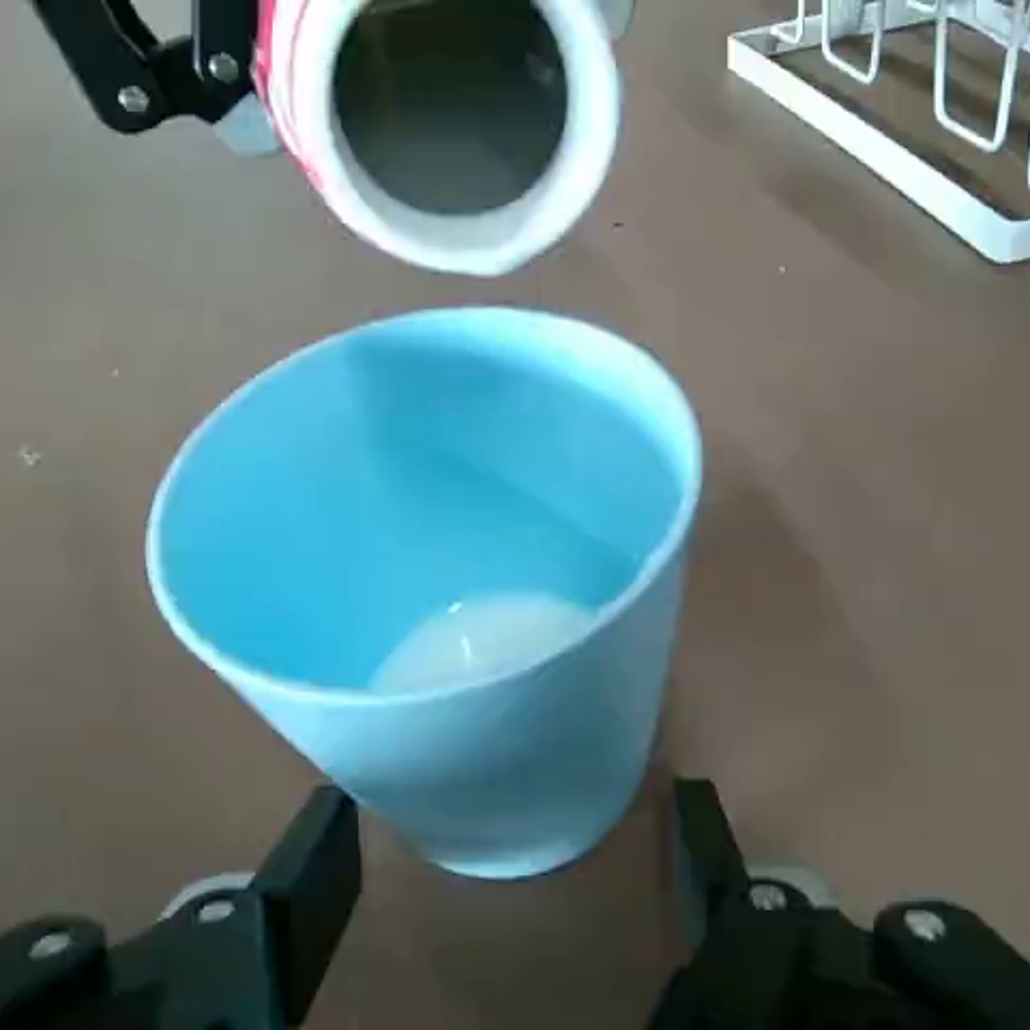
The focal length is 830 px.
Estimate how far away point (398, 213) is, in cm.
11.2
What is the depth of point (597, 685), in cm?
10.2
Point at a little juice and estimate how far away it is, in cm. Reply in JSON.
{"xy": [488, 638], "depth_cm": 17.1}
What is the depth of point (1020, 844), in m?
0.153
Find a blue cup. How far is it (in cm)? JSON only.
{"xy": [436, 556], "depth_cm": 16.5}
